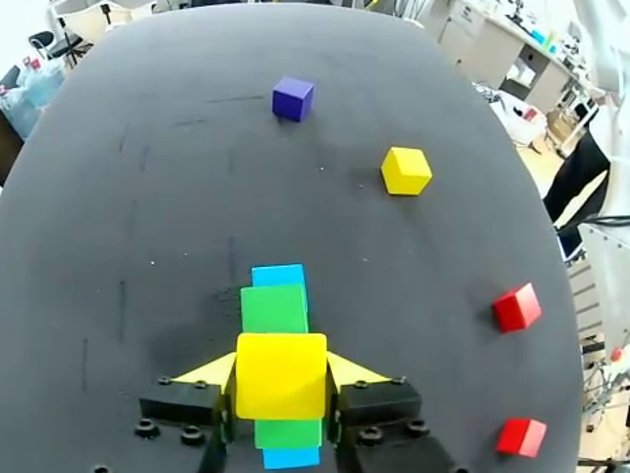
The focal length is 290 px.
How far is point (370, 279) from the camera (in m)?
0.201
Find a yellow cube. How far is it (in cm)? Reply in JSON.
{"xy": [281, 365], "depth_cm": 8.9}
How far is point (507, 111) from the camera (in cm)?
129.3
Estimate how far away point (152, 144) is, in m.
0.246
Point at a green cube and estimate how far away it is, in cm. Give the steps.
Pixel: (274, 309)
Edge pixels: (241, 309), (305, 309)
Size in pixels = 305 − 241 = 64 px
Real size ≈ 2.9 cm
Distance = focal length × real size / size in pixels = 290 × 2.9 / 64 = 13.1 cm
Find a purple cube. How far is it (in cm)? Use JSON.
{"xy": [291, 94], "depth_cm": 23.6}
